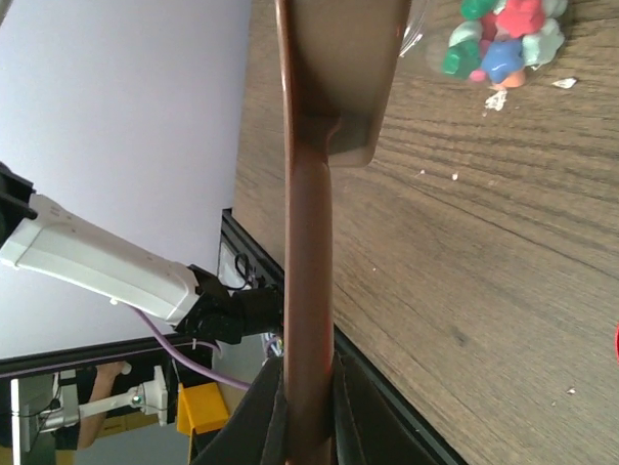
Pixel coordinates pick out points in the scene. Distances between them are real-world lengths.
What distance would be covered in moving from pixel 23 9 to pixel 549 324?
0.729m

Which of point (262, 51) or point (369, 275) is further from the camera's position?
point (262, 51)

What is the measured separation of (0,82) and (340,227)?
540 millimetres

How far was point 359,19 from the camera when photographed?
0.261 feet

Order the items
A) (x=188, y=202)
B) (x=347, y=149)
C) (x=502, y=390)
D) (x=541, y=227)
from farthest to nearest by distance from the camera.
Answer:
(x=188, y=202)
(x=502, y=390)
(x=541, y=227)
(x=347, y=149)

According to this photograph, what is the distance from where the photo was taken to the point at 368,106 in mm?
101

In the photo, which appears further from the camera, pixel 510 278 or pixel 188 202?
pixel 188 202

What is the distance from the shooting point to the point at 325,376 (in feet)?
0.250

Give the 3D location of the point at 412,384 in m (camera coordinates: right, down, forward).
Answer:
(0.090, 0.133, 0.349)

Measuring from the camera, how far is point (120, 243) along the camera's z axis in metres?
0.418

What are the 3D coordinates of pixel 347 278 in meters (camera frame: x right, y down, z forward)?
(0.041, 0.049, 0.431)

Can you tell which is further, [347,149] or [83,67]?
[83,67]

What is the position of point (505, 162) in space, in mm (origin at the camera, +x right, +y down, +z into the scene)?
(129, -46, 264)

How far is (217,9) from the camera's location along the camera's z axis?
0.664m

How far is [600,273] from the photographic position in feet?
0.714

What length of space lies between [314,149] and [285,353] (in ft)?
0.150

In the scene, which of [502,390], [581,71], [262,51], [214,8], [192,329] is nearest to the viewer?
[581,71]

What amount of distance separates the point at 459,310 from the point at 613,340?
0.101 meters

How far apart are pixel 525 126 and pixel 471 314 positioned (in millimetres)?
135

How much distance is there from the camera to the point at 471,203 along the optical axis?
0.947ft

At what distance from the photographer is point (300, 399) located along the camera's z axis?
74 millimetres

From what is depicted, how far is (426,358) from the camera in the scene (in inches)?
13.14

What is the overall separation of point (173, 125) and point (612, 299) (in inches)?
26.43
